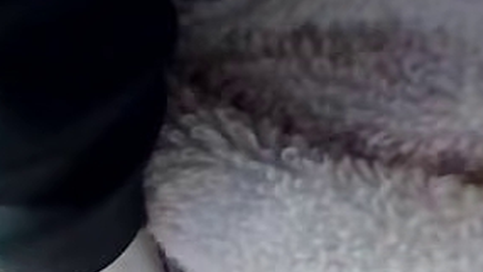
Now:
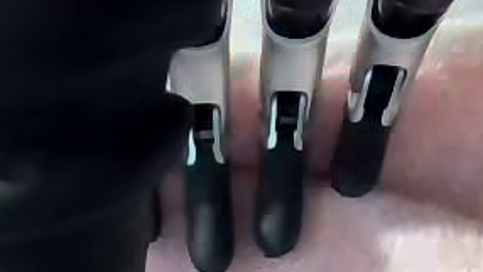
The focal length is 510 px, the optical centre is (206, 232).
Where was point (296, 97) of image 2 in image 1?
moved
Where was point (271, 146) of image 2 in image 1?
moved
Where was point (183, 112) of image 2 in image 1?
on the gripper
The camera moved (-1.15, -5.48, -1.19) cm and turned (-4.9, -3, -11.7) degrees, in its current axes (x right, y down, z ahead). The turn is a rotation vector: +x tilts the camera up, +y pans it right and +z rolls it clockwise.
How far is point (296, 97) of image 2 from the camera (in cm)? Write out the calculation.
Same point in image 1: it moved, so can't triangulate
Depth ≈ 14.1 cm
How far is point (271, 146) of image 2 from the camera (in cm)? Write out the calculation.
Same point in image 1: it moved, so can't triangulate
Depth ≈ 15.2 cm
